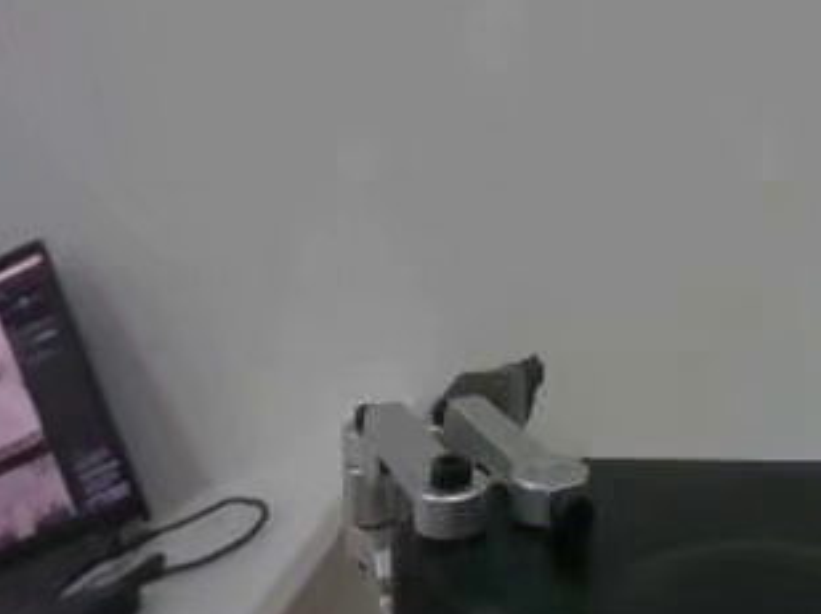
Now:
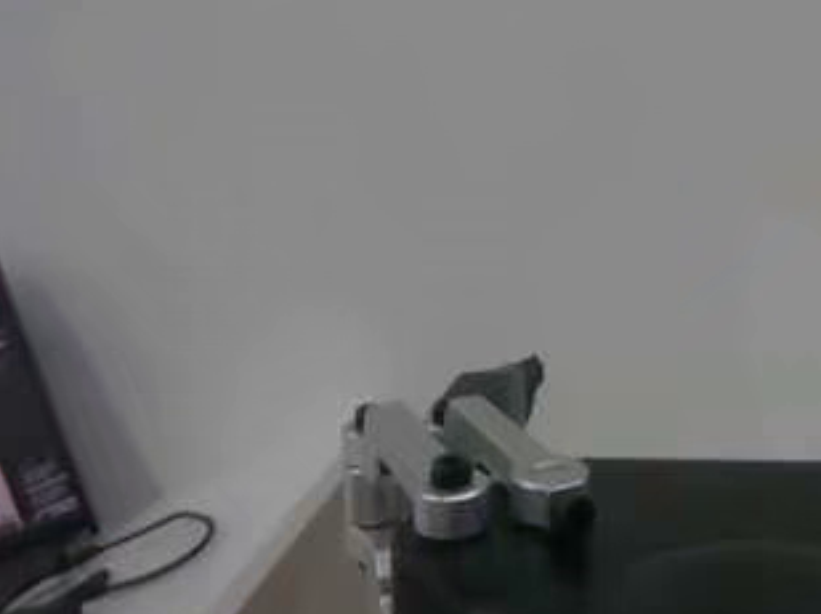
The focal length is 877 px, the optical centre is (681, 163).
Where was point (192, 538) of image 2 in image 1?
[246, 521]
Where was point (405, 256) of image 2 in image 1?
[448, 241]
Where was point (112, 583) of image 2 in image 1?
[169, 566]
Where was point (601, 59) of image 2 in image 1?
[643, 40]
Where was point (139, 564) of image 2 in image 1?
[194, 548]
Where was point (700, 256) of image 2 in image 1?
[744, 238]
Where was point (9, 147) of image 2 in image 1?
[56, 137]
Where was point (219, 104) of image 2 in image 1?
[261, 92]
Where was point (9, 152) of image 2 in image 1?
[57, 142]
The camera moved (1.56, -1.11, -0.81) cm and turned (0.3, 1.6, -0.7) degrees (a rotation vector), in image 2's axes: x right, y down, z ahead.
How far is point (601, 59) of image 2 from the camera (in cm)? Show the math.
Match in image 1: (643, 40)
Lens distortion: small
Corrected for the turn = (643, 40) rotated by (-0.3, -1.6, 0.7) degrees = (620, 44)
Shift in x = 620 - 601 = 19 px
Pixels from centre = 620 - 681 = -61 px
Depth = (focal length * move right - pixels from centre * move ahead) / shift = (877 * 1.56 - (-61) * (-0.81)) / 19 = (1368.12 - 49.41) / 19 = 1318.71 / 19 = 69.4 cm
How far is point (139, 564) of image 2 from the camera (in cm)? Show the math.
Match in image 1: (194, 548)
Lens distortion: small
Corrected for the turn = (194, 548) rotated by (-0.3, -1.6, 0.7) degrees = (155, 554)
Shift in x = 155 - 139 = 16 px
Pixels from centre = 155 - 681 = -526 px
Depth = (focal length * move right - pixels from centre * move ahead) / shift = (877 * 1.56 - (-526) * (-0.81)) / 16 = (1368.12 - 426.06) / 16 = 942.06 / 16 = 58.9 cm
